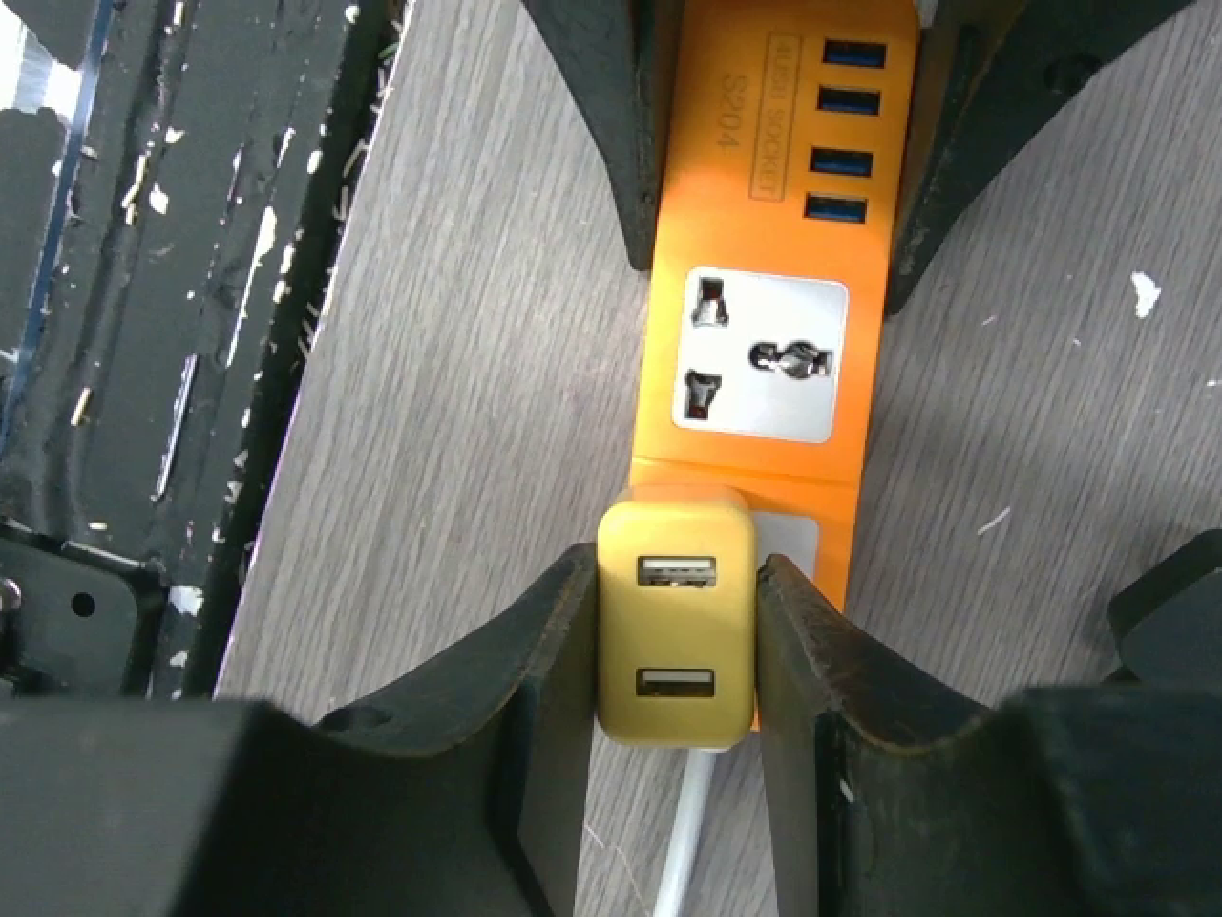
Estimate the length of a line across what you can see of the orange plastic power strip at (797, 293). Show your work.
True size ≈ 4.8 cm
Edge pixels: (651, 275), (882, 304)
Size in pixels = √((882 − 651)² + (304 − 275)²) = 233 px
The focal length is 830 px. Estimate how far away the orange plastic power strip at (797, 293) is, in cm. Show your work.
Depth = focal length × true size / size in pixels = 830 × 4.8 / 233 = 17.1 cm
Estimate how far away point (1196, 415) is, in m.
0.198
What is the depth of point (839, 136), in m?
0.165
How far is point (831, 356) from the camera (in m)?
0.169
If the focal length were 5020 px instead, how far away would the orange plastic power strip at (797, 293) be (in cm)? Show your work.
Depth = focal length × true size / size in pixels = 5020 × 4.8 / 233 = 103.4 cm
